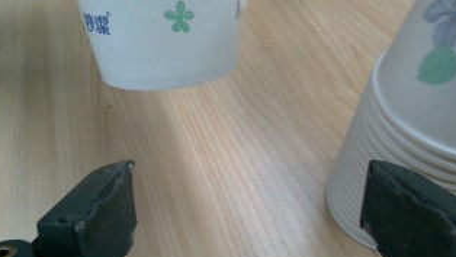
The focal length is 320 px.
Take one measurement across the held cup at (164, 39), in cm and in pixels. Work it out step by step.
True size ≈ 5.0 cm
Edge pixels: (89, 39), (237, 39)
Size in the image = 237 − 89 = 148 px
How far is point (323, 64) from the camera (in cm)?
27.8
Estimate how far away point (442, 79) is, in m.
0.10
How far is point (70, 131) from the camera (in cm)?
25.5
